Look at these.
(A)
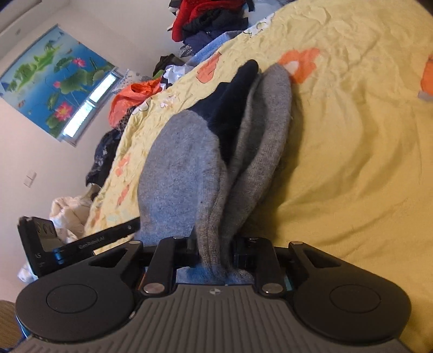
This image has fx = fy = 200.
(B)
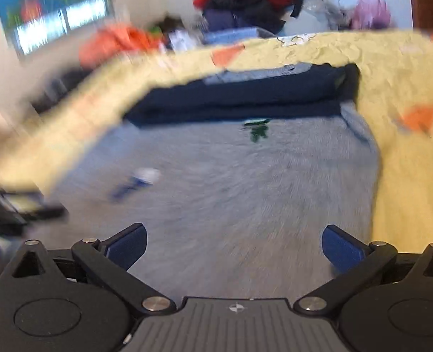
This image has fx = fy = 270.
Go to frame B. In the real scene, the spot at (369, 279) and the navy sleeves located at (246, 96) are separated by 33.3 cm, point to point.
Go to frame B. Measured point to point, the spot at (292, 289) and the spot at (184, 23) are 310.2 cm apart.
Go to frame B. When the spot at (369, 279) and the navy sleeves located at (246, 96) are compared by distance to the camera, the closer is the spot at (369, 279).
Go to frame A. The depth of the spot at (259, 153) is 14.2 cm.
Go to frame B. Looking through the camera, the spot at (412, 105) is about 25.5 cm away.
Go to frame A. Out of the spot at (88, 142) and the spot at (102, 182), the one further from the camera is the spot at (88, 142).
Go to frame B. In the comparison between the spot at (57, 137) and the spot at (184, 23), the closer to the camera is the spot at (57, 137).
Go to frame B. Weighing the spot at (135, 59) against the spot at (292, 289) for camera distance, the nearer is the spot at (292, 289).
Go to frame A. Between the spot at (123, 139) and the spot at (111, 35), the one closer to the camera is the spot at (123, 139).
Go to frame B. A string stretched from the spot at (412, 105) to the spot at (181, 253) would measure 30.8 cm.
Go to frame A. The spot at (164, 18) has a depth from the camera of 187.5 cm.
